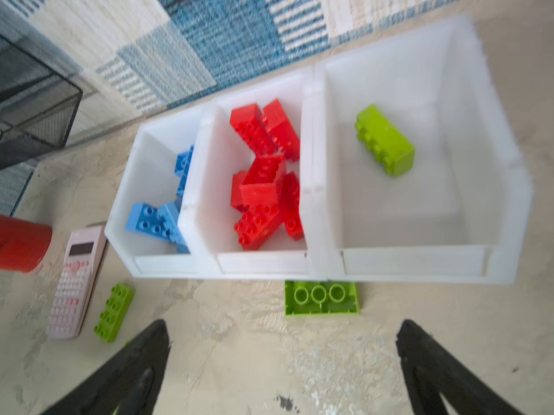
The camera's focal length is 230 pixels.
Measured from the camera, the red bin is 40.6 cm away.
In the real world, the longest dimension of the studs-up green lego at (392, 149) is about 7.1 cm.
The segment joining the studs-up green lego at (392, 149) and the red bin at (6, 244) has a length of 62.1 cm.
Seen from the camera, the pink calculator lies at a depth of 37.4 cm.
Looking through the camera, the studs-up green lego at (392, 149) is about 20.9 cm away.
